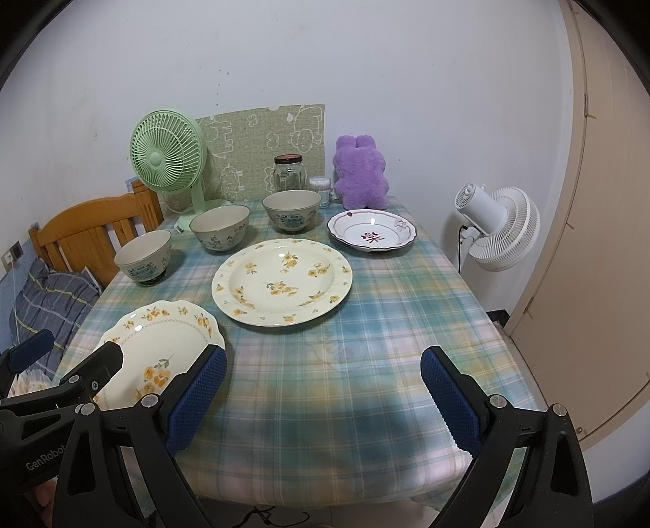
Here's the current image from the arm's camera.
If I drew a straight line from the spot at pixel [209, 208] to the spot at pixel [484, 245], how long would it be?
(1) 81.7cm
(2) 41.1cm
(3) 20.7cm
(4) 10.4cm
1
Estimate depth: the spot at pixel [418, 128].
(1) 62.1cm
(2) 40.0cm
1
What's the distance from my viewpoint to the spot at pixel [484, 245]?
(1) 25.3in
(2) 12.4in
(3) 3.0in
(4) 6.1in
1
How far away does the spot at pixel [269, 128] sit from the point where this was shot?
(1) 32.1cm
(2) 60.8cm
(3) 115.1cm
2
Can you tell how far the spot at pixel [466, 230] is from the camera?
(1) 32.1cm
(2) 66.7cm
2
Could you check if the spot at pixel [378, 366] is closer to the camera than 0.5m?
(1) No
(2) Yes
2
